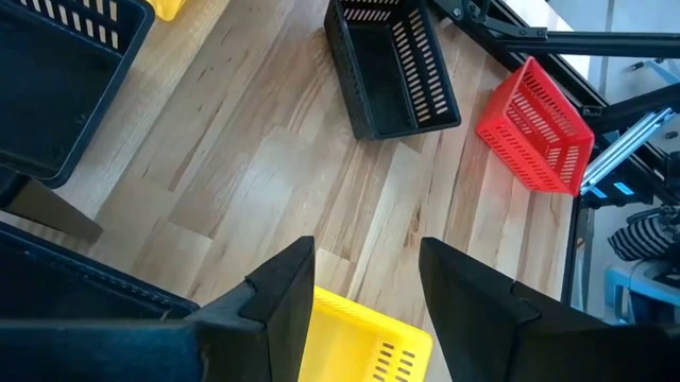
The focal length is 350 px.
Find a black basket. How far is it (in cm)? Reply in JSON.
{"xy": [390, 68], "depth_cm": 39.3}
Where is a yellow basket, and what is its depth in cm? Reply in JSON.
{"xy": [364, 346], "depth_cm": 32.5}
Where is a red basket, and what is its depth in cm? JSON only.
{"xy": [532, 127], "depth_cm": 49.0}
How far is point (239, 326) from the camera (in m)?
0.055
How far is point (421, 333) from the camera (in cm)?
28.9
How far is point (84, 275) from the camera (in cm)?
23.2
